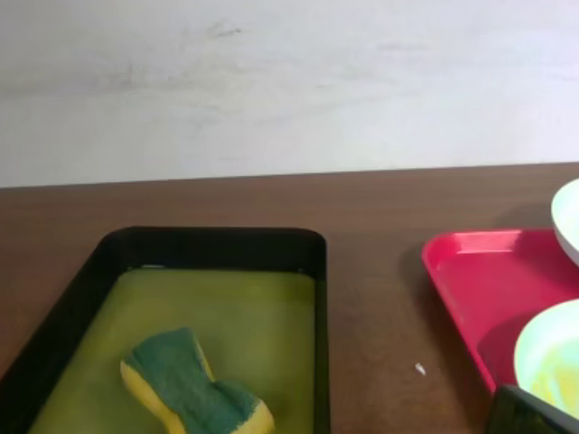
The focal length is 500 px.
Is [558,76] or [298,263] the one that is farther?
[558,76]

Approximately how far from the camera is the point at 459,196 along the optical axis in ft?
1.837

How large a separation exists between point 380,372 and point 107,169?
43.6 cm

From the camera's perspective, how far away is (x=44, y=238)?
49.6 cm

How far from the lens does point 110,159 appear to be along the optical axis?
60.9 centimetres

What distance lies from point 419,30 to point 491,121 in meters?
0.142

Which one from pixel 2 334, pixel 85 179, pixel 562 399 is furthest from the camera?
pixel 85 179

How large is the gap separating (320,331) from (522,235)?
0.712ft

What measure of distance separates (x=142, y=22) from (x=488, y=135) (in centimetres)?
42.0

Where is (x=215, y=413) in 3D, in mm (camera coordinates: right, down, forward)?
(-40, 105, 261)

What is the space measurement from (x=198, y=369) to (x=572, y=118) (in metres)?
0.543

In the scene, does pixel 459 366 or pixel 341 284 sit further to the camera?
pixel 341 284

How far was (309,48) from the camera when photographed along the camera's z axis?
56.4 cm

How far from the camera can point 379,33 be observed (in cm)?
56.2

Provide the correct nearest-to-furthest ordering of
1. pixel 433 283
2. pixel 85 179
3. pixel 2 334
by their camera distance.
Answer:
1. pixel 2 334
2. pixel 433 283
3. pixel 85 179

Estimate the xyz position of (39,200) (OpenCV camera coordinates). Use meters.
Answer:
(-0.302, -0.021, 0.582)

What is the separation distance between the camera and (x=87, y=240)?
491 millimetres

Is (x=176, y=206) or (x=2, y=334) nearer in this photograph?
(x=2, y=334)

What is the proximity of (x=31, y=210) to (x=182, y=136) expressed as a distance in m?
0.197

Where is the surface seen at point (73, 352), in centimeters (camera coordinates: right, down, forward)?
(-15.3, 9.6, 33.9)

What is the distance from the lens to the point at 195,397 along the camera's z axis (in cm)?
27.1

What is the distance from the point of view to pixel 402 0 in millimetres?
548

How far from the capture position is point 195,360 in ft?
0.998
